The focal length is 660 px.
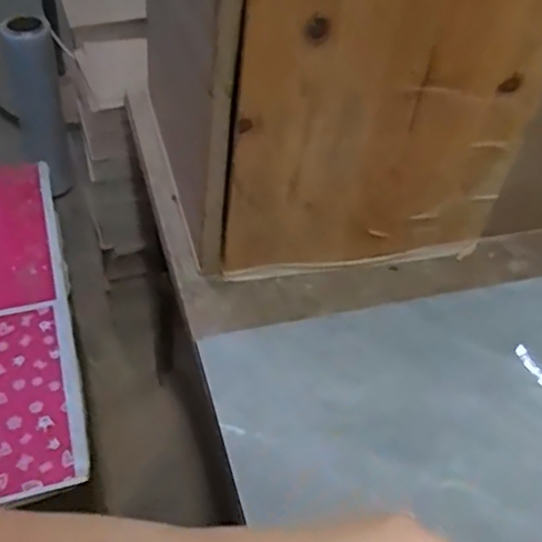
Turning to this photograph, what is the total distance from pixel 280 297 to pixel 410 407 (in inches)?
6.96

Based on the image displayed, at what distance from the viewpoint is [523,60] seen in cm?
55.9

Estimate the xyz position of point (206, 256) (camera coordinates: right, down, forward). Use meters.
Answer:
(-0.066, -0.016, 0.656)

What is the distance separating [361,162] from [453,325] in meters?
0.178

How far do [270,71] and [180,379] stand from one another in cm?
88.7

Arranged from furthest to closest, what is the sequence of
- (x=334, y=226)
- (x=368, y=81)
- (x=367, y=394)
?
1. (x=334, y=226)
2. (x=367, y=394)
3. (x=368, y=81)

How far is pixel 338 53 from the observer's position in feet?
1.661

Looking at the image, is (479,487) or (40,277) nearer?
(479,487)

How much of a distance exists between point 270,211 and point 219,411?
0.625 feet

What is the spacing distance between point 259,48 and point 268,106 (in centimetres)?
5.2

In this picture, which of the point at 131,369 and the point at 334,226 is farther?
the point at 131,369

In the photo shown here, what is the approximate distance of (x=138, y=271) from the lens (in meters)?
1.230

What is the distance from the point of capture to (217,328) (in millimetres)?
633

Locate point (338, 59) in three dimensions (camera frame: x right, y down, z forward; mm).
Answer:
(52, -167, 509)

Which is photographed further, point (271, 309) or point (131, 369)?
point (131, 369)

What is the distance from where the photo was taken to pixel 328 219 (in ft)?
2.121

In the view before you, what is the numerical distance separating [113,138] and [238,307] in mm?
458

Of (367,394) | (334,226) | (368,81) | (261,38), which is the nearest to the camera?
(261,38)

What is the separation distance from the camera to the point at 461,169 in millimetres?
638

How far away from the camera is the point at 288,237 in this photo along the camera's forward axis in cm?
64.9

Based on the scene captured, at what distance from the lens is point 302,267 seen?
2.232 ft

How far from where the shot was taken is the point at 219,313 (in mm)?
643

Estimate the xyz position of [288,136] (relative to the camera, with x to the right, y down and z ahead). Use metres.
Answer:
(0.014, -0.116, 0.555)
